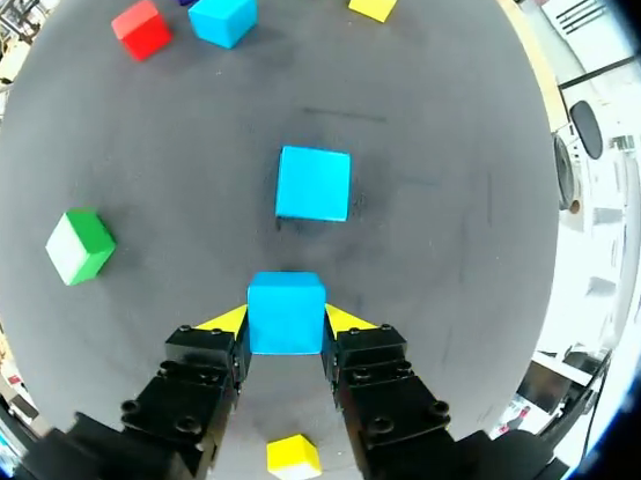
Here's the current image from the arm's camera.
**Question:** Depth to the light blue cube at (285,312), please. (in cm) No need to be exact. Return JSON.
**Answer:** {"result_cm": 9}

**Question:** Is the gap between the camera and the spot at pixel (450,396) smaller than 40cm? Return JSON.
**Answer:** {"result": true}

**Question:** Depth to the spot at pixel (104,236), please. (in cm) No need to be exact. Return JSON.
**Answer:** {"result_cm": 10}

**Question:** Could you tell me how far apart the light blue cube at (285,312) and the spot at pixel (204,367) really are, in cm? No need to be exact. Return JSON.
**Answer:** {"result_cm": 4}

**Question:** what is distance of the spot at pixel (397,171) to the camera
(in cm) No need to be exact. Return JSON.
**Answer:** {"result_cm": 14}

